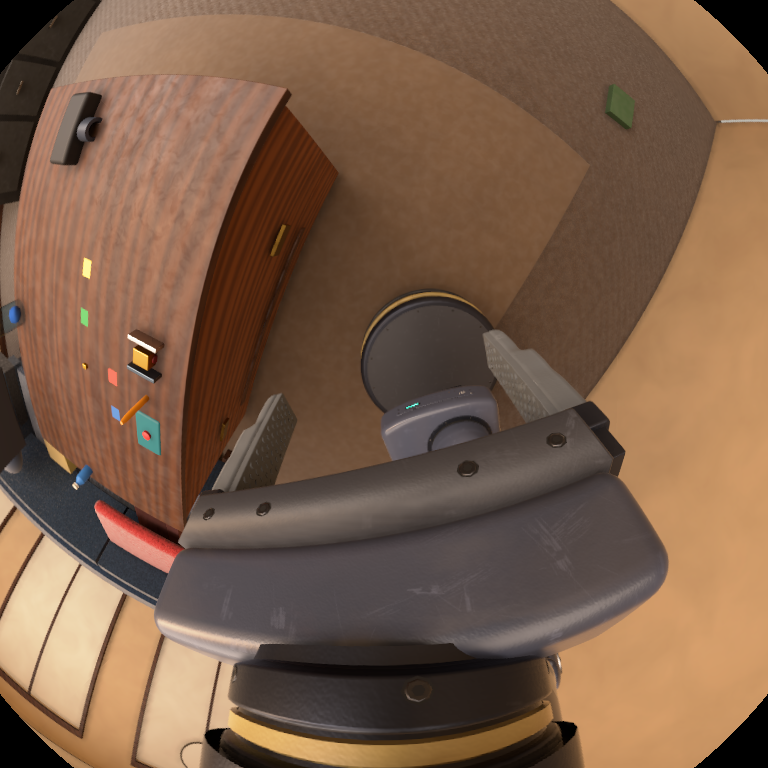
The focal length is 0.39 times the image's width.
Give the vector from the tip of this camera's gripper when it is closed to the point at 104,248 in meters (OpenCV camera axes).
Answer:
(-0.603, -0.290, 0.234)

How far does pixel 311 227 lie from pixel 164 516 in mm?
1297

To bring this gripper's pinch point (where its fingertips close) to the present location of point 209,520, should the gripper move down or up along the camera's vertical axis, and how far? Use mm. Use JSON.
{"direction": "down", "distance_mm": 40}

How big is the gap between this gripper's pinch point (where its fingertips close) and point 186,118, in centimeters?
60.4

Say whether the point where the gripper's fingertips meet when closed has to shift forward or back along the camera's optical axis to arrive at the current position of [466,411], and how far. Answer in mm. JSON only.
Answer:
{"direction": "forward", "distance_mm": 495}

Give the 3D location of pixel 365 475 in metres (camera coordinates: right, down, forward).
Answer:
(-0.004, 0.021, 0.067)

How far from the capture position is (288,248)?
94.8 centimetres

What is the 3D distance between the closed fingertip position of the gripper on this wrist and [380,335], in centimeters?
95.5

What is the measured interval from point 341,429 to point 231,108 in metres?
1.498

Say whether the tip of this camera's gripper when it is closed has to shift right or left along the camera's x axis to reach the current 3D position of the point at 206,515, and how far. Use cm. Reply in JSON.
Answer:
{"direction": "left", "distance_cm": 5.0}

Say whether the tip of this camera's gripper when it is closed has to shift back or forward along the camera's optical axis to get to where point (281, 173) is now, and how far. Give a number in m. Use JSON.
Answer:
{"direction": "forward", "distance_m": 0.376}

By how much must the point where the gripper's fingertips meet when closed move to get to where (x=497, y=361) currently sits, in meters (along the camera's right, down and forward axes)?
(0.051, -0.008, -0.029)

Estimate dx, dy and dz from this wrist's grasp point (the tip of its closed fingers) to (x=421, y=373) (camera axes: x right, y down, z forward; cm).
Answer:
(14.9, -3.9, 101.7)

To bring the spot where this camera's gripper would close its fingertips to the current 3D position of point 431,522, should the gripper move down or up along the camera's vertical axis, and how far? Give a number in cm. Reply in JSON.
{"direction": "down", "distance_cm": 2.9}

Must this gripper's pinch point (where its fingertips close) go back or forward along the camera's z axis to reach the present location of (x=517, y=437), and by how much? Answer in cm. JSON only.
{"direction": "back", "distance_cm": 9.5}

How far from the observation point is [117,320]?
0.472 metres

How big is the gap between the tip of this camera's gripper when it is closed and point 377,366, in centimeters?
100.3

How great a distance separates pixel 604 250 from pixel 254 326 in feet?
5.497

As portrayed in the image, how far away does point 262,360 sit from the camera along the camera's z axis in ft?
4.610

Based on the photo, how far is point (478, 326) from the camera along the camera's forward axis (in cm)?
107.7
